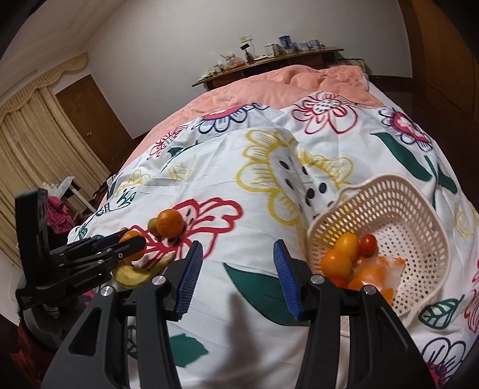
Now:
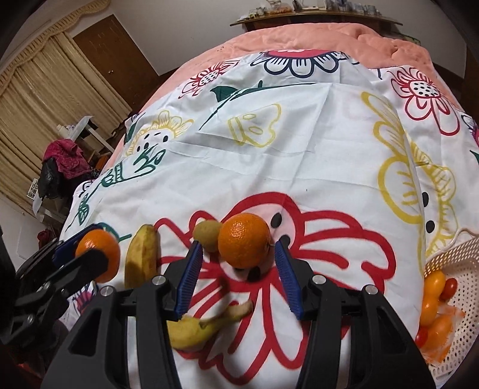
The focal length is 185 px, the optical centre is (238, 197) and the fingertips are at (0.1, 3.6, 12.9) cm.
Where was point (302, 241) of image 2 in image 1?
[197, 216]
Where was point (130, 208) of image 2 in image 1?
[115, 224]
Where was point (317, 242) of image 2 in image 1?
[203, 214]
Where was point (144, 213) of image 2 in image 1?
[123, 225]
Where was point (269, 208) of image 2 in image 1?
[185, 208]
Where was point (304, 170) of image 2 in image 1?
[201, 184]
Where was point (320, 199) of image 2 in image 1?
[207, 195]
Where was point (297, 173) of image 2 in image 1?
[198, 187]
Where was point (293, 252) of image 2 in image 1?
[193, 223]
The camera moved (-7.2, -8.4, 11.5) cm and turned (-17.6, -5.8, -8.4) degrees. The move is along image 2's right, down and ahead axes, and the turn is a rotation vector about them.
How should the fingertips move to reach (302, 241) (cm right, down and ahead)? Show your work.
Match in image 1: (197, 216)
Lens distortion: small
Without the rotation = (197, 216) rotated by (17.6, 5.8, 8.4) degrees = (218, 154)
Parallax in y = 154 - 241 = -87 px
Pixels from centre = 154 - 197 = -43 px
Depth = (focal length * move down - pixels from centre * move ahead) / parallax = (185 * (-8.4) - (-43) * 11.5) / (-87) = (-1554 - (-494.5)) / (-87) = -1059.5 / (-87) = 12.2 cm
Right of the camera: about 4.5 cm
Down from the camera: about 3.1 cm
Offset = (right, down, depth) - fingertips = (4.5, 3.1, 12.2) - (0.1, 3.6, 12.9) = (4.4, -0.5, -0.7) cm
Between the fingers? maybe
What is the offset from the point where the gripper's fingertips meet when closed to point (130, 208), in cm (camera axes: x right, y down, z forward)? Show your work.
Match in image 1: (115, 224)
Lens distortion: significant, but it mostly cancels in the depth
Without the rotation = (115, 224) rotated by (17.6, 5.8, 8.4) degrees = (140, 151)
Parallax in y = 151 - 208 = -57 px
Pixels from centre = 151 - 197 = -46 px
Depth = (focal length * move down - pixels from centre * move ahead) / parallax = (185 * (-8.4) - (-46) * 11.5) / (-57) = (-1554 - (-529)) / (-57) = -1025 / (-57) = 18.0 cm
Right of the camera: about -12.0 cm
Down from the camera: about 1.2 cm
Offset = (right, down, depth) - fingertips = (-12.0, 1.2, 18.0) - (0.1, 3.6, 12.9) = (-12.1, -2.4, 5.1) cm
Between the fingers? no
